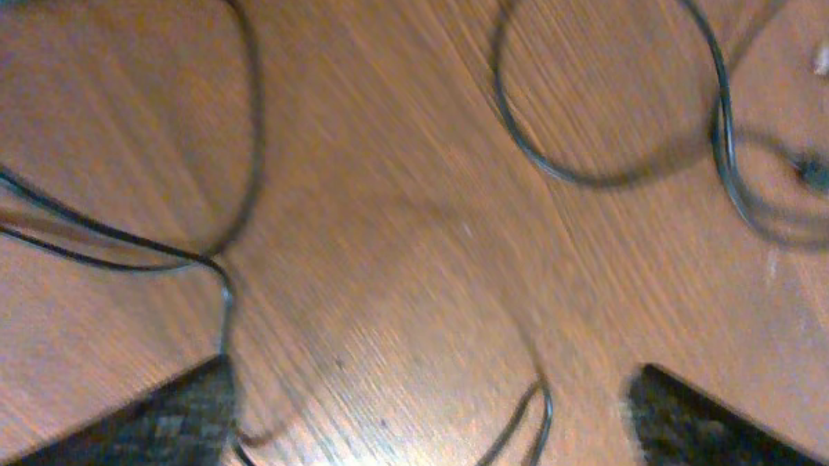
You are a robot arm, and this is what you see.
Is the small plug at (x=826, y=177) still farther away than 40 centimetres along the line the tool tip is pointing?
no
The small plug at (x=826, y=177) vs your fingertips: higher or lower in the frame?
higher
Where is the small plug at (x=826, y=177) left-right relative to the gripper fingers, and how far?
right: 0.215 metres
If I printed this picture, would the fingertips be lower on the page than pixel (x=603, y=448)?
no
